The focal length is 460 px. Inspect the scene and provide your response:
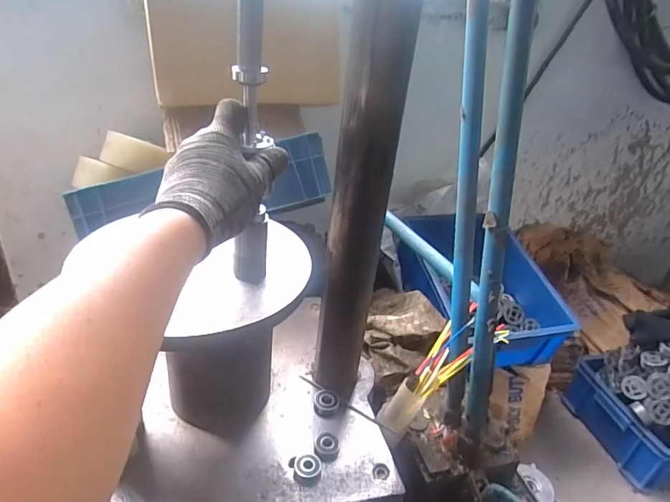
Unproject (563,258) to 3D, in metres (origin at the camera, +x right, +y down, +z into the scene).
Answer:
(0.739, 0.024, 1.485)

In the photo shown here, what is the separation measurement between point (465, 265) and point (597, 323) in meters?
0.973

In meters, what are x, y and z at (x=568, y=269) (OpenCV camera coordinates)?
(0.753, 0.059, 1.481)

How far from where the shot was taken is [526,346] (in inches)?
40.46

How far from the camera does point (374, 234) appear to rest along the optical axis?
0.539 meters

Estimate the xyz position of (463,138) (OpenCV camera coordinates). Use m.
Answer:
(0.163, -0.143, 0.581)

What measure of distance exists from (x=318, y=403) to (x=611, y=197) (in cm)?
134.8

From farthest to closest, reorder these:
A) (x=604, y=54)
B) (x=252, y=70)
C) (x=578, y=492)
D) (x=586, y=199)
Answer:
(x=586, y=199), (x=604, y=54), (x=578, y=492), (x=252, y=70)

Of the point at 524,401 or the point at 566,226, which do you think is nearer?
the point at 524,401

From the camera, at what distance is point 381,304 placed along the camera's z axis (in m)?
1.019

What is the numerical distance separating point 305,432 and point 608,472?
89.3 centimetres

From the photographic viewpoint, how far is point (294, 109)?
0.890 meters

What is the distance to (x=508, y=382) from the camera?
1.063 m

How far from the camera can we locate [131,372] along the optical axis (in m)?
0.234

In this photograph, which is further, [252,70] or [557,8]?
[557,8]

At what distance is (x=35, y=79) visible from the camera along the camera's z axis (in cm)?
87.1

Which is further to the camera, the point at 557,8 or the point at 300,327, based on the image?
the point at 557,8

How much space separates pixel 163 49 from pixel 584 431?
1275 millimetres

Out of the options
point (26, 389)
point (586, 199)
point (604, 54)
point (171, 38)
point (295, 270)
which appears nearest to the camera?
point (26, 389)

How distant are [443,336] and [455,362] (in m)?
0.042

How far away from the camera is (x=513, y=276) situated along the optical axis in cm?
118.5

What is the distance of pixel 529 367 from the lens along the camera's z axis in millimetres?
1074

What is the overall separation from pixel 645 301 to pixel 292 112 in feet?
3.818
